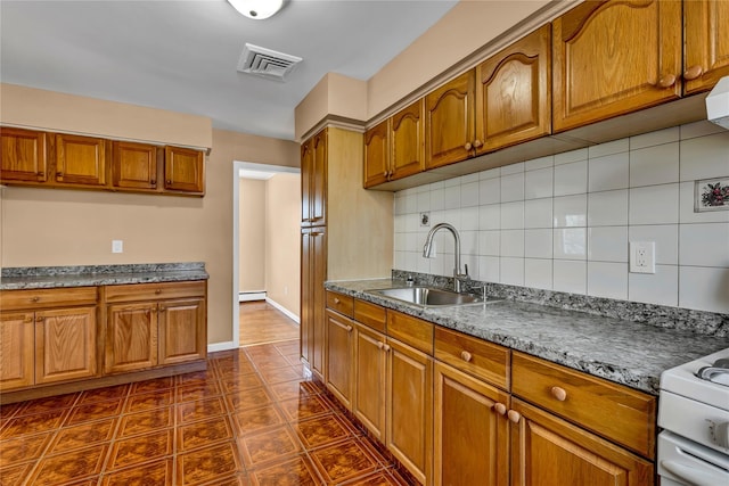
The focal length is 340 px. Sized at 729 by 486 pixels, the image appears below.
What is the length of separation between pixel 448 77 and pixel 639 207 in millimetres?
1099

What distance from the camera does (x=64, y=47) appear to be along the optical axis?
7.07 ft

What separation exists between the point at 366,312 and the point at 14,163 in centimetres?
299

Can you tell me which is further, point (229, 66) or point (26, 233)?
point (26, 233)

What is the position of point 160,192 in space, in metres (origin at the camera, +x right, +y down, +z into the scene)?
(-1.92, -0.47, 3.21)

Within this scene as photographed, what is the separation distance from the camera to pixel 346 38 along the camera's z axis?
2.05 metres

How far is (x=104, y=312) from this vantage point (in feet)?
8.80

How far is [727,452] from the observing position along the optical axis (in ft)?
2.14

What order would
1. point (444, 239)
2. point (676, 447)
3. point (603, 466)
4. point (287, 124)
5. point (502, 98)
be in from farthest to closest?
point (287, 124) > point (444, 239) > point (502, 98) > point (603, 466) > point (676, 447)

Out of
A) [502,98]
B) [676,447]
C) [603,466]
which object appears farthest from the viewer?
[502,98]

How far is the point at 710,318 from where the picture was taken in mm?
1138

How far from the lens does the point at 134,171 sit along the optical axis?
3037 mm

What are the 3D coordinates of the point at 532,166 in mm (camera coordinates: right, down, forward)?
(850, -386, 1729)

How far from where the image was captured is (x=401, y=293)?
2.29m

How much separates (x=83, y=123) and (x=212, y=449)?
2787 millimetres

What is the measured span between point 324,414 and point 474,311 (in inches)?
55.9

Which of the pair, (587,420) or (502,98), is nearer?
(587,420)

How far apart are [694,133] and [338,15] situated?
5.49ft

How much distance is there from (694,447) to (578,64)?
119 centimetres

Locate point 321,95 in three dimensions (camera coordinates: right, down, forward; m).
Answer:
(-0.32, -1.10, 2.53)

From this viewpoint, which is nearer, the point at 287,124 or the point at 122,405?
the point at 122,405

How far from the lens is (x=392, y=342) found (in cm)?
175

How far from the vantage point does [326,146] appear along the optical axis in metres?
2.57
